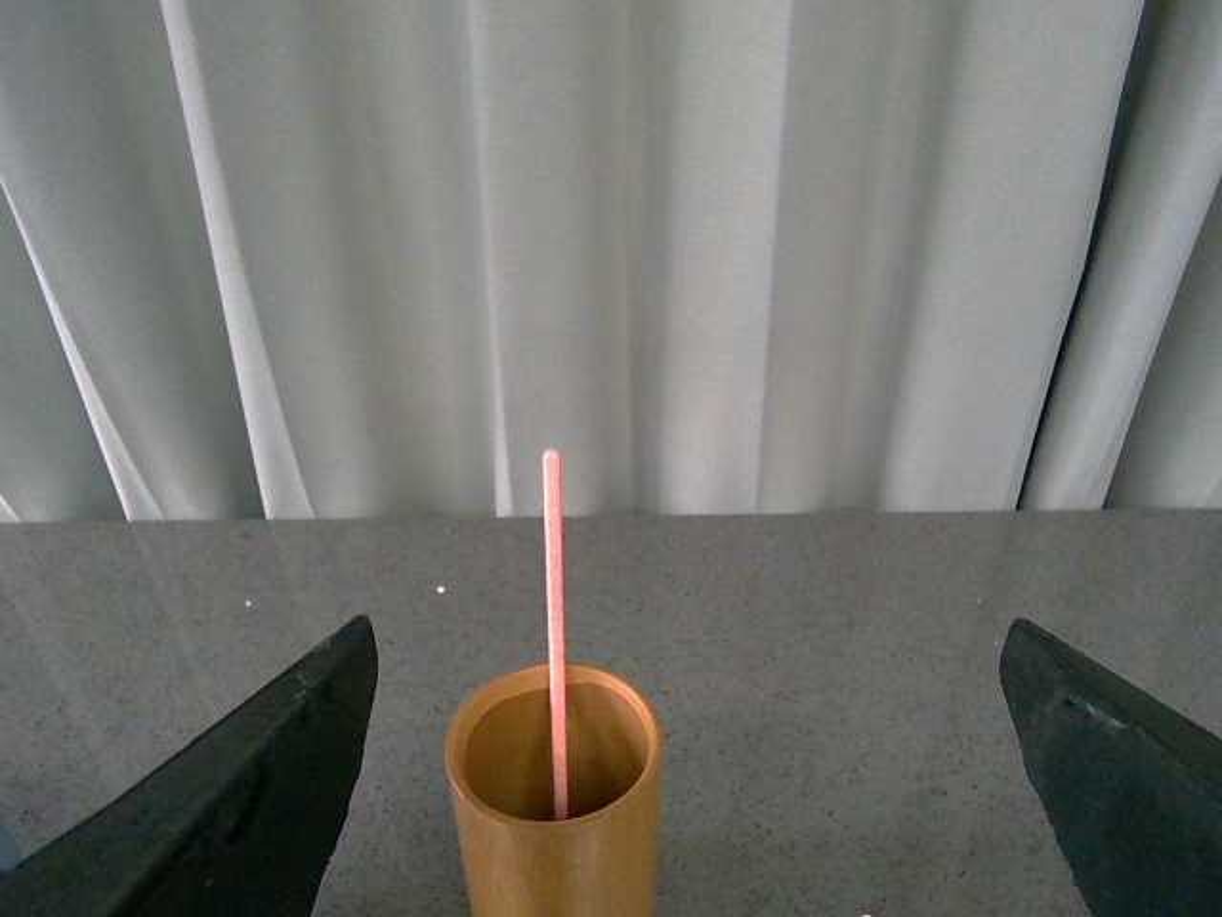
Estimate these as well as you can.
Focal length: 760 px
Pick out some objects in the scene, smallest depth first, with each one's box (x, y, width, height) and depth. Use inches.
- brown cup: [445, 665, 218, 252], 10.3 in
- pink stick: [542, 449, 27, 371], 12.2 in
- white curtain: [0, 0, 1222, 520], 20.7 in

